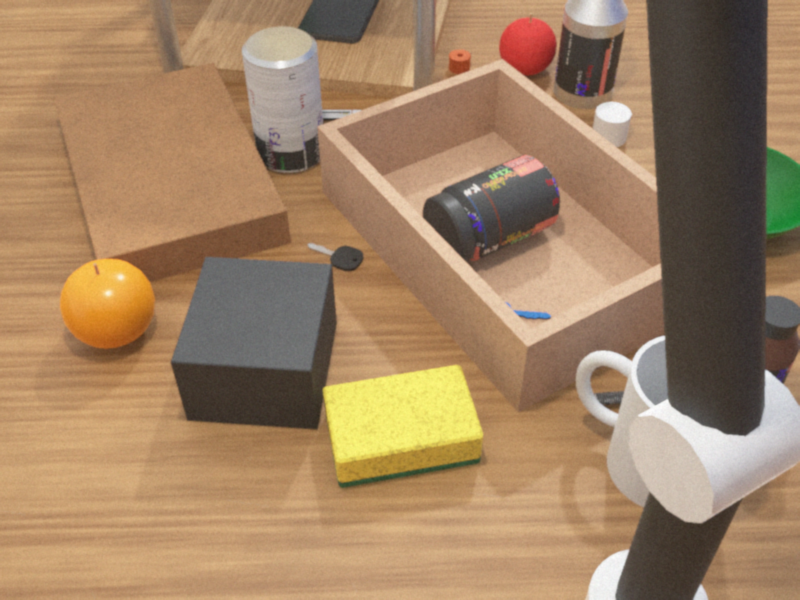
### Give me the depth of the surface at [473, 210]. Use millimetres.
approx. 753 mm

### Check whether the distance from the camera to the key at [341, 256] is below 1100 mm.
yes

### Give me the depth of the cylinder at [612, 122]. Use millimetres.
approx. 891 mm

